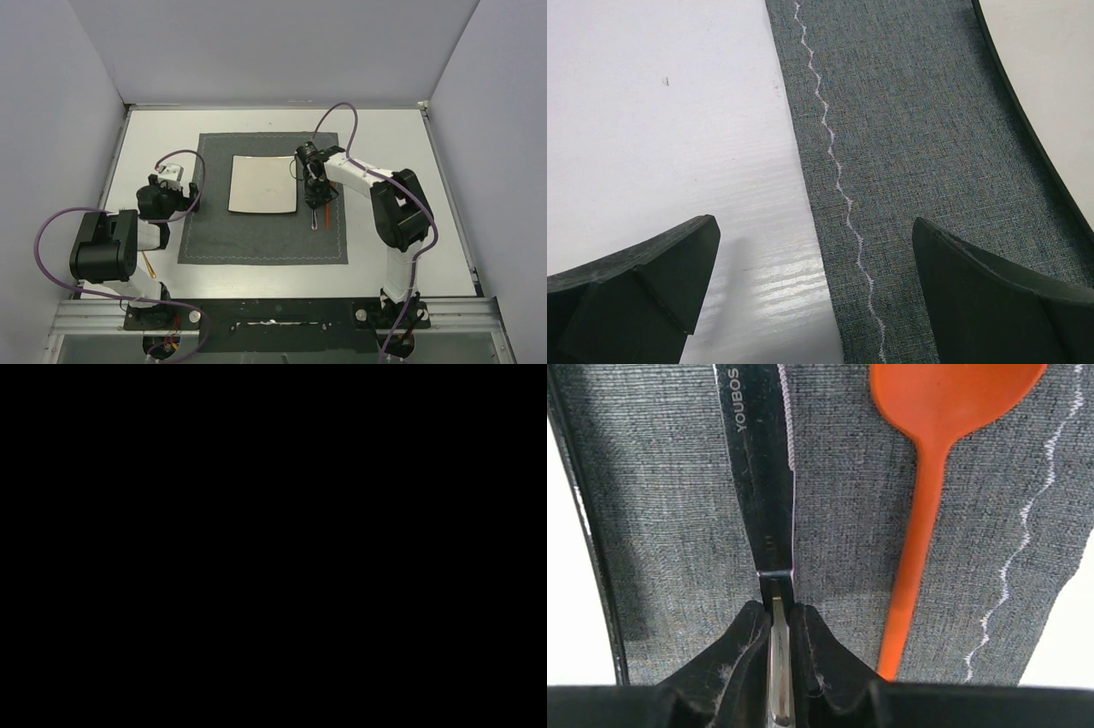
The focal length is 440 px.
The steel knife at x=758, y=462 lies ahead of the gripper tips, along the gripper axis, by 0.006 m.
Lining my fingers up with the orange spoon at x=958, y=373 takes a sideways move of 0.043 m right.
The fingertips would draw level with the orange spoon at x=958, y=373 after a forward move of 0.018 m.
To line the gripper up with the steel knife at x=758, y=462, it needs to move 0.005 m left.
